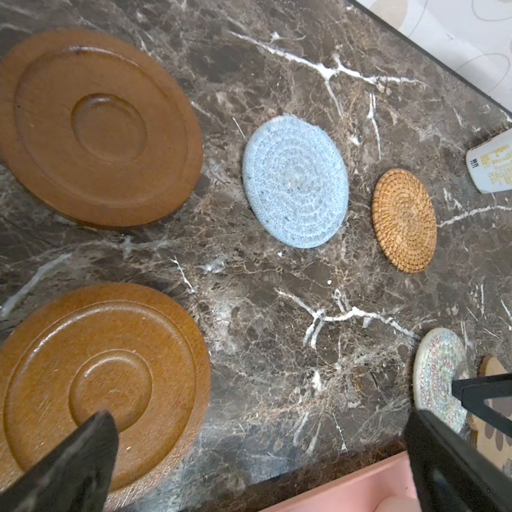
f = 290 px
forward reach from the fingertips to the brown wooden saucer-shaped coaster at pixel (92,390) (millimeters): 48
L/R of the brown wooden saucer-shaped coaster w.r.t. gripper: left
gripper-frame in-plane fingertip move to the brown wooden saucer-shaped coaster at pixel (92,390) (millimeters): left: 89 / down: 39
